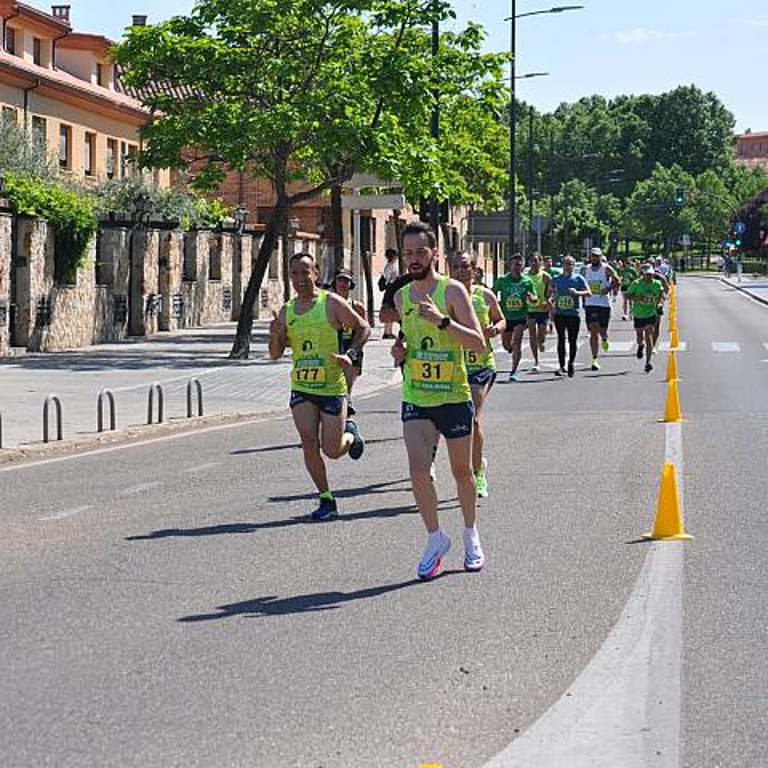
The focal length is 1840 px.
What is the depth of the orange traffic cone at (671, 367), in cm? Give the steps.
Endpoints: (670, 349), (668, 381)
Physical span ~ 40.8 cm
Span in the image = sqrt((670 - 668)**2 + (381 - 349)**2) = 32 px
Depth = focal length * physical span / span in the image = 1840 * 40.8 / 32 = 2346.0 cm
